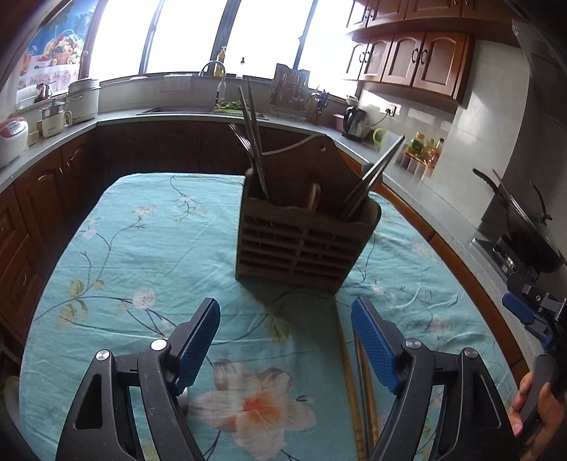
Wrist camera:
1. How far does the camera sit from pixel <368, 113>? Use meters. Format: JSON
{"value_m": 1.748}
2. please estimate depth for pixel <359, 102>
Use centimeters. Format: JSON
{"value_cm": 179.4}
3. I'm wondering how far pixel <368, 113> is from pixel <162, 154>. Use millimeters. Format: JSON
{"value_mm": 1817}
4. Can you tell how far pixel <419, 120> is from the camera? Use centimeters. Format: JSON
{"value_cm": 115.8}
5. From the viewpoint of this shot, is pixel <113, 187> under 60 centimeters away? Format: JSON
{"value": true}
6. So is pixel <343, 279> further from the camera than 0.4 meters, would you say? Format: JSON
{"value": false}
